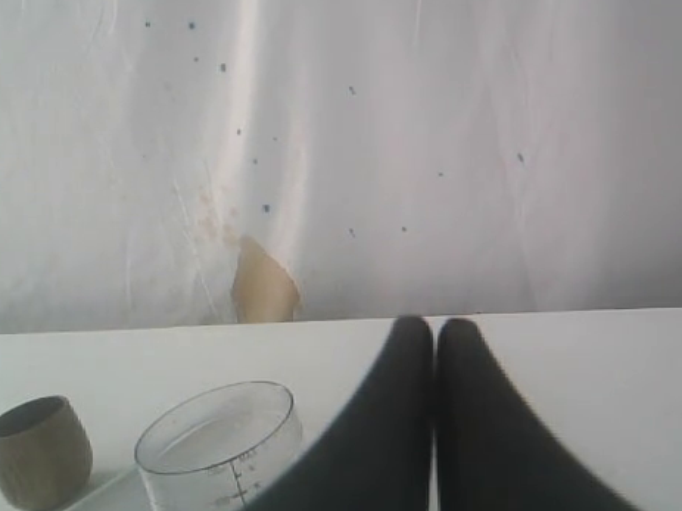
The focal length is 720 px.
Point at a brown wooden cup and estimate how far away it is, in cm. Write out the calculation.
Position in the image: (37, 442)
Endpoints: (16, 408), (64, 503)
Size in pixels = √((64 - 16)² + (503 - 408)²) = 106 px
Physical size ≈ 9.3 cm
Depth = focal length × physical size / size in pixels = 720 × 9.3 / 106 = 63.2 cm
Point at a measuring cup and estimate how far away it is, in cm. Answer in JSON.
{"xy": [214, 449], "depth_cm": 47.0}
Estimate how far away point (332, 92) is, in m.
0.868
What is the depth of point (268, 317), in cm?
99.2
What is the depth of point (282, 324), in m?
0.920
